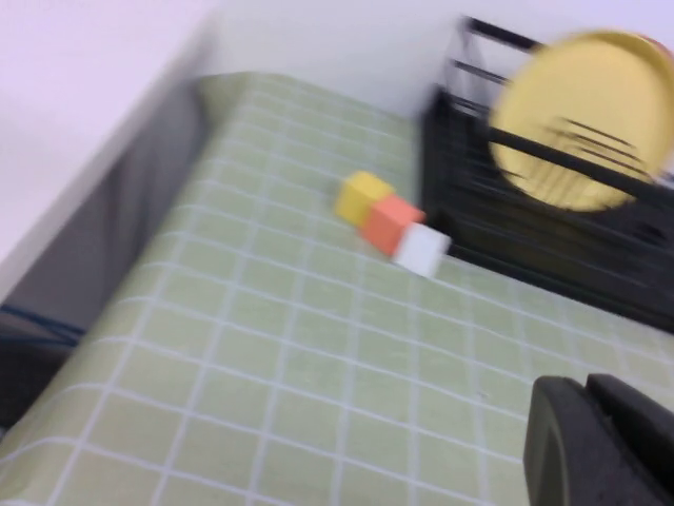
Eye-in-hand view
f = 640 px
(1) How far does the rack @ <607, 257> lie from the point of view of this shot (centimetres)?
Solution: 63.8 cm
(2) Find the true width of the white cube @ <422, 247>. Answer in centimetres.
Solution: 3.8 cm
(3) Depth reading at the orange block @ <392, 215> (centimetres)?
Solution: 54.5 cm
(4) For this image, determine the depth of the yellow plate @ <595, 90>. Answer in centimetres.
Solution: 66.5 cm
